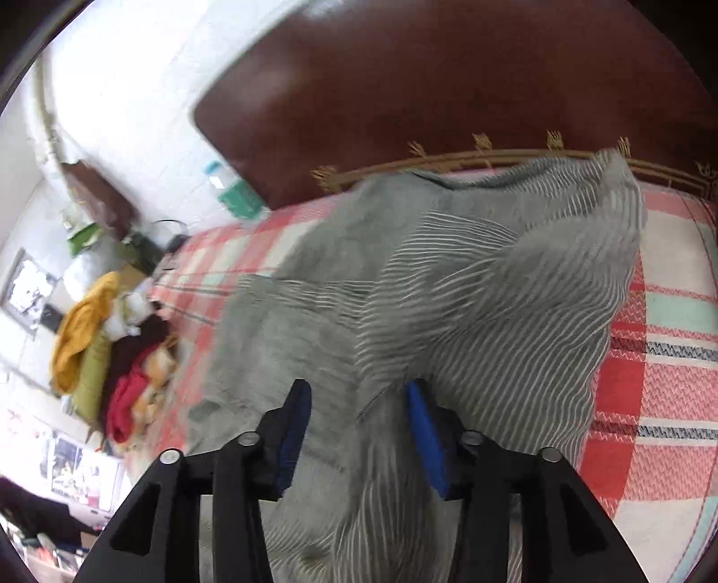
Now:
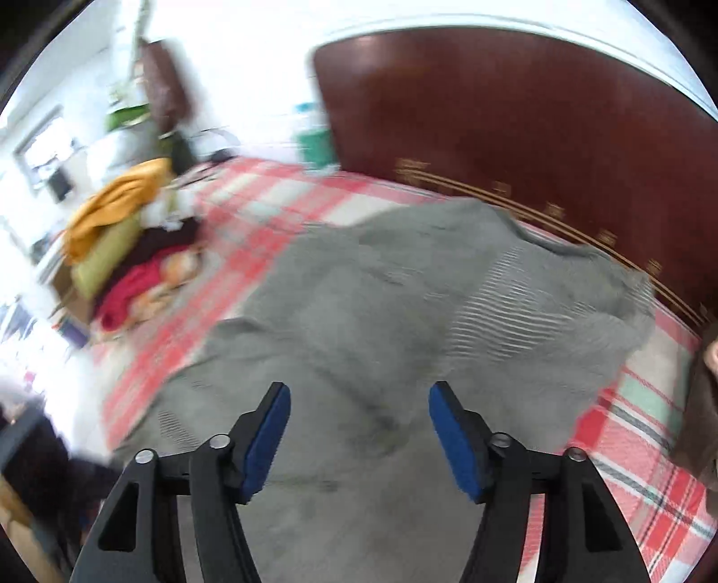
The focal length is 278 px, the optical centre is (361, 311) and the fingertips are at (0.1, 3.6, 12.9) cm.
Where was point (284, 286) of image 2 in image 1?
[229, 355]
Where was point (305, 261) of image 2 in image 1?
[241, 320]
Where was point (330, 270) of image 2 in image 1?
[263, 321]
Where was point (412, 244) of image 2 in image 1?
[339, 254]
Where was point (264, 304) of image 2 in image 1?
[218, 378]
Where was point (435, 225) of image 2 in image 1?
[353, 222]
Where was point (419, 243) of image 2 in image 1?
[346, 249]
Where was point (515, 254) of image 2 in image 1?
[438, 213]
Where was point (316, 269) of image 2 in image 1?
[251, 325]
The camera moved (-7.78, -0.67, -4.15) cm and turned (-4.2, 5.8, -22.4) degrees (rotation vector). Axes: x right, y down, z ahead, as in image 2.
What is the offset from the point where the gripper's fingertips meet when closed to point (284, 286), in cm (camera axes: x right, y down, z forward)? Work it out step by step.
Same point in image 1: (229, 355)
Lens distortion: too large to triangulate
Depth by eye ≈ 28.0 cm
Right of the camera ≈ -7.9 cm
Down from the camera ≈ -2.6 cm
From the fingertips = (right, down, depth) − fingertips = (-7.9, -2.6, 28.0) − (0.1, 3.6, 12.9) = (-8.0, -6.2, 15.1) cm
Would closing now pinch that exact spot? no
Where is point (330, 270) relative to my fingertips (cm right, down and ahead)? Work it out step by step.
Same point in image 1: (263, 321)
Lens distortion: small
Without the rotation = (263, 321) rotated by (4.2, -5.8, 22.4) degrees = (238, 256)
Shift in x = 238 − 330 = -92 px
Pixels from centre = 238 − 361 = -123 px
Depth = (focal length × move right − pixels from centre × move ahead) / shift = (278 × (-7.78) − (-123) × (-4.15)) / (-92) = (-2162.84 − 510.45) / (-92) = -2673.29 / (-92) = 29.1 cm
Right of the camera = (x − centre x) × depth / focal length = (330 − 361) × 29.1 / 278 = -3.2 cm
Down from the camera = (y − centre y) × depth / focal length = (270 − 311) × 29.1 / 278 = -4.3 cm
From the fingertips = (right, down, depth) − fingertips = (-3.2, -4.3, 29.1) − (0.1, 3.6, 12.9) = (-3.3, -7.9, 16.2) cm
Would closing now pinch that exact spot? no
